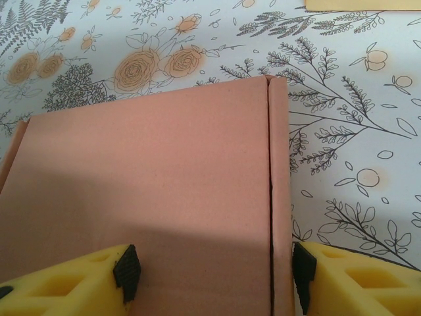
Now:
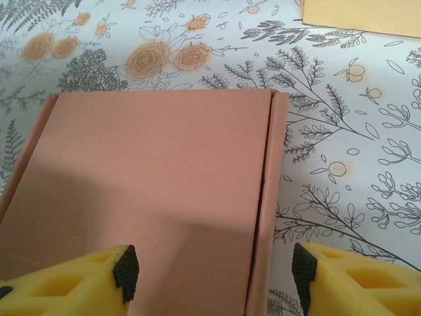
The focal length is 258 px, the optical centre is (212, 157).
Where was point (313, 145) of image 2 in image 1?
[334, 150]
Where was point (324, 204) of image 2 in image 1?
[356, 223]
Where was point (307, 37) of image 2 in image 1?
[313, 26]
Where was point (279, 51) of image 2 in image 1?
[282, 45]
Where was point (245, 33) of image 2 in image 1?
[241, 29]
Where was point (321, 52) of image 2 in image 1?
[331, 41]
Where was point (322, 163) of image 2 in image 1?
[348, 172]
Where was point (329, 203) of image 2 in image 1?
[362, 222]
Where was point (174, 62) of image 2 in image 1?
[165, 69]
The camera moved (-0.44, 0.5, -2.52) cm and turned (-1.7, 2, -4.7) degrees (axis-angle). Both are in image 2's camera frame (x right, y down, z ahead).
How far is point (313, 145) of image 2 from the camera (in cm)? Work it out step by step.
Same point in image 1: (334, 150)
Lens distortion: small
Without the rotation = (334, 150) rotated by (1.7, -2, 4.7) degrees = (324, 152)
Parallax in x = 324 − 313 = 11 px
Pixels from centre = 324 − 212 = 112 px
Depth = (focal length × move right − pixels from centre × move ahead) ÷ parallax = (258 × (-0.44) − 112 × (-2.52)) ÷ 11 = (-113.52 − (-282.24)) ÷ 11 = 168.72 ÷ 11 = 15.3 cm
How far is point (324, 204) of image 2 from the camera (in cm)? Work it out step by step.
Same point in image 1: (356, 223)
Lens distortion: small
Without the rotation = (356, 223) rotated by (1.7, -2, 4.7) degrees = (338, 225)
Parallax in y = 225 − 204 = 21 px
Pixels from centre = 225 − 157 = 68 px
Depth = (focal length × move down − pixels from centre × move ahead) ÷ parallax = (258 × 0.5 − 68 × (-2.52)) ÷ 21 = (129 − (-171.36)) ÷ 21 = 300.36 ÷ 21 = 14.3 cm
